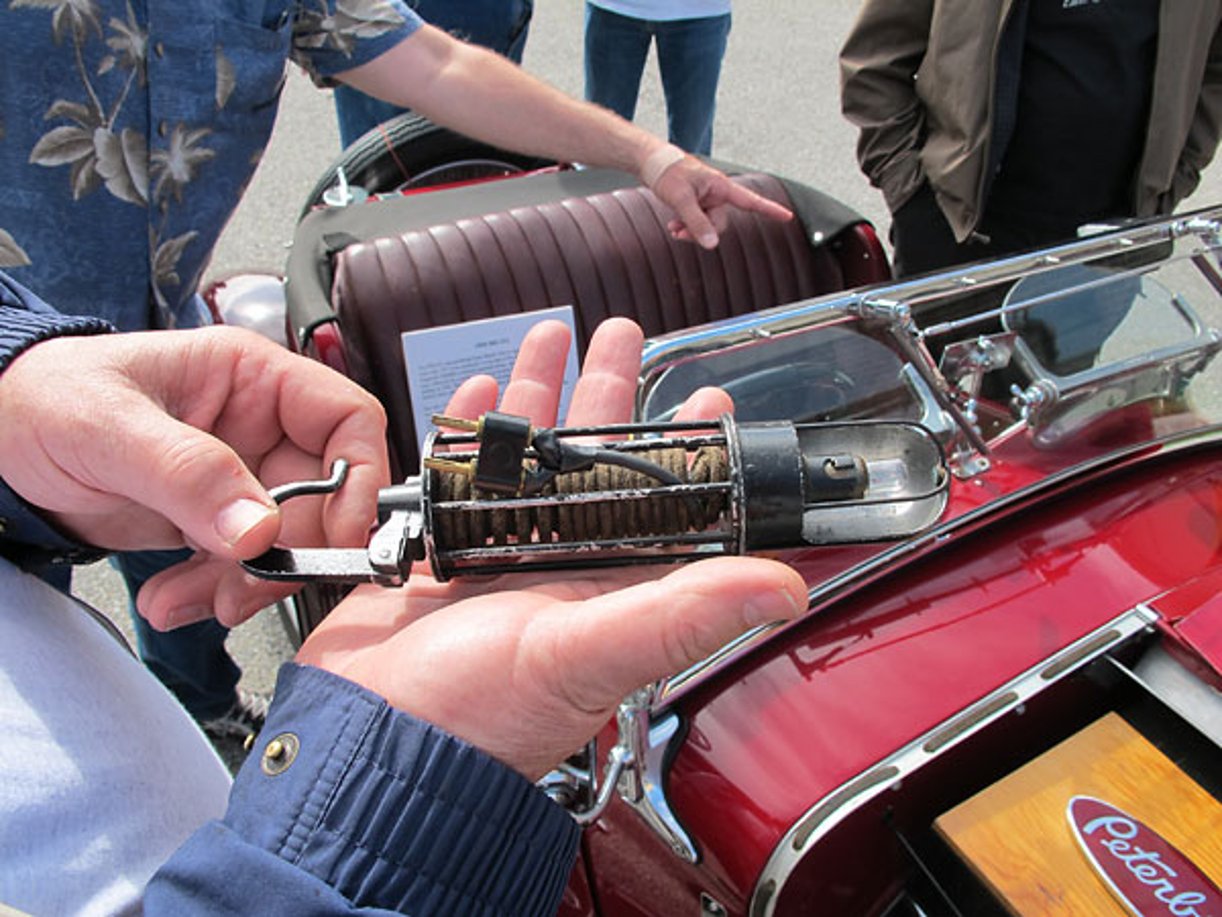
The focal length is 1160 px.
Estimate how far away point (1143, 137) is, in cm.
145.4
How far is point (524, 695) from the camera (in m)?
0.646
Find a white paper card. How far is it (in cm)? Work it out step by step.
Position in the image: (471, 359)
Edges: (408, 380), (575, 327)
Apparent size = sqrt((575 - 408)**2 + (380 - 327)**2) = 175 px
Physical size ~ 20.0 cm
Depth = focal length * physical size / apparent size = 1160 * 20.0 / 175 = 132.6 cm
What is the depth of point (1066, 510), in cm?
92.8
